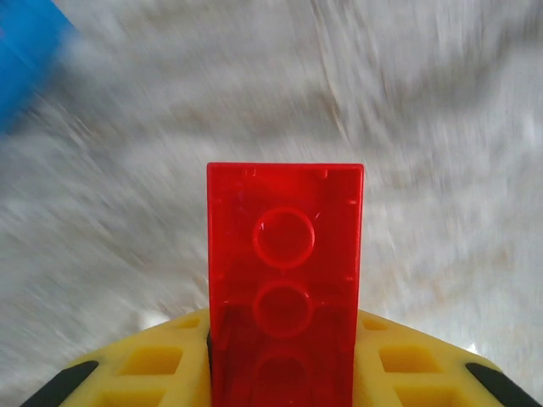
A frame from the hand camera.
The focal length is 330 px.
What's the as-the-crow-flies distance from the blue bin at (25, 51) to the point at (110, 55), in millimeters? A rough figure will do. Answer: 58 millimetres
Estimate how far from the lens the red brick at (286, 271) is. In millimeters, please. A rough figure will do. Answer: 67 millimetres
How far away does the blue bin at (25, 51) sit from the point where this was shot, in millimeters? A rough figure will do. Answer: 222 millimetres
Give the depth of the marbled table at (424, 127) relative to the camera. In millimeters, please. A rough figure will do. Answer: 243 millimetres
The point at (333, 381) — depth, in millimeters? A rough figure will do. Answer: 68 millimetres
